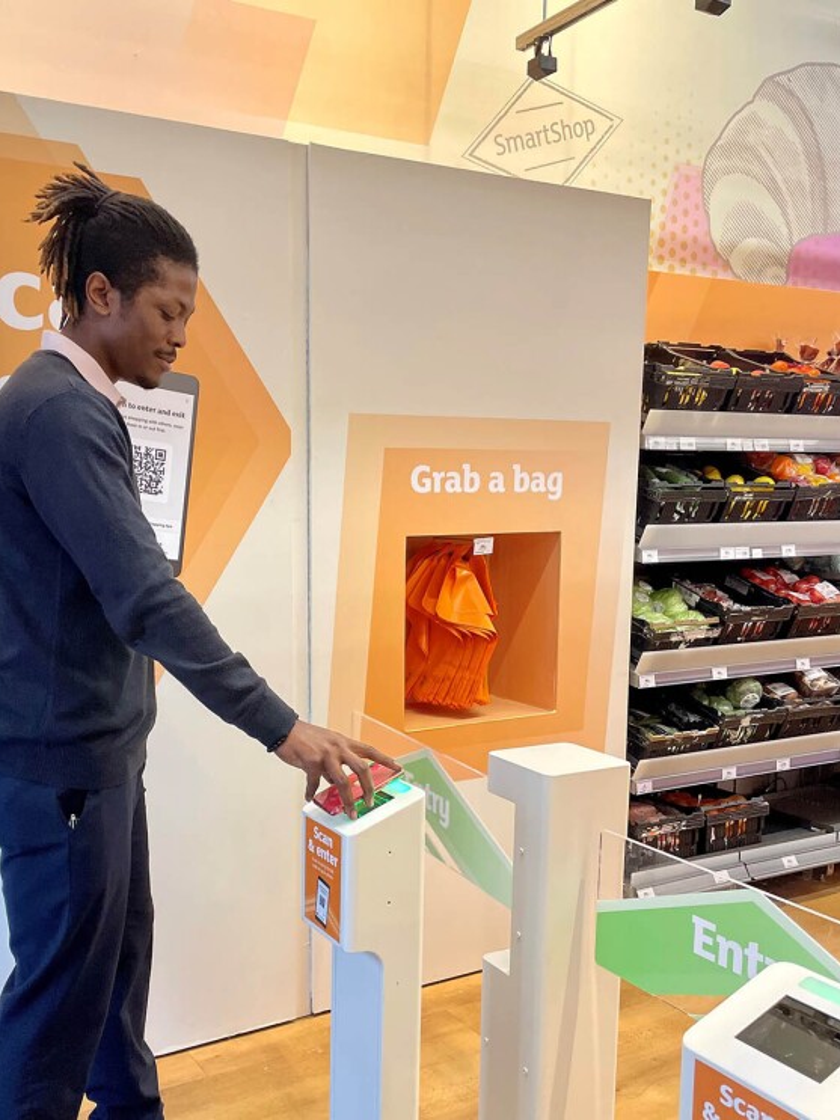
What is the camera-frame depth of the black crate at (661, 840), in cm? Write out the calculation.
Opposite edges: (627, 829), (705, 829)
Real span across the line of sight ≈ 29.6 cm
Span in the image = 705 - 627 = 78 px
Focal length ≈ 1030 px
Distance from the camera = focal length * real span / span in the image = 1030 * 29.6 / 78 = 390.9 cm
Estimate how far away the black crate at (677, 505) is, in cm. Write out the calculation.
Opposite edges: (638, 501), (725, 501)
Real span across the line of sight ≈ 31.9 cm
Span in the image = 725 - 638 = 87 px
Distance from the camera = focal length * real span / span in the image = 1030 * 31.9 / 87 = 377.7 cm
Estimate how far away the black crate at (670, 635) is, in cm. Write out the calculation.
Opposite edges: (631, 636), (719, 634)
Real span across the line of sight ≈ 32.4 cm
Span in the image = sqrt((719 - 631)^2 + (636 - 634)^2) = 88 px
Distance from the camera = focal length * real span / span in the image = 1030 * 32.4 / 88 = 379.2 cm
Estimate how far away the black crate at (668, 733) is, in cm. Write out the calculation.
Opposite edges: (626, 732), (719, 725)
Real span across the line of sight ≈ 34.4 cm
Span in the image = sqrt((719 - 626)^2 + (732 - 725)^2) = 93 px
Distance from the camera = focal length * real span / span in the image = 1030 * 34.4 / 93 = 381.0 cm
